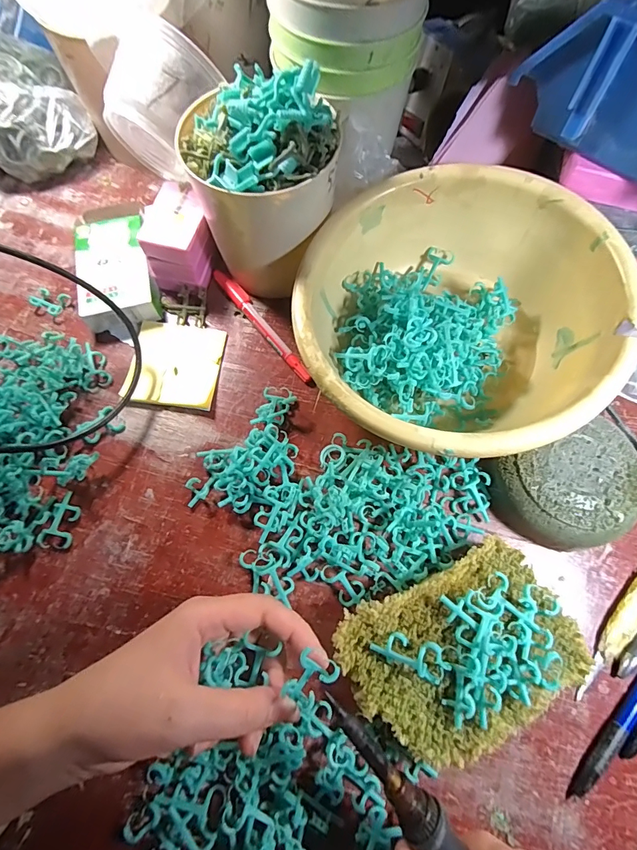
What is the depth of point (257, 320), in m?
0.356
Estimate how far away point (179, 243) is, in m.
0.336
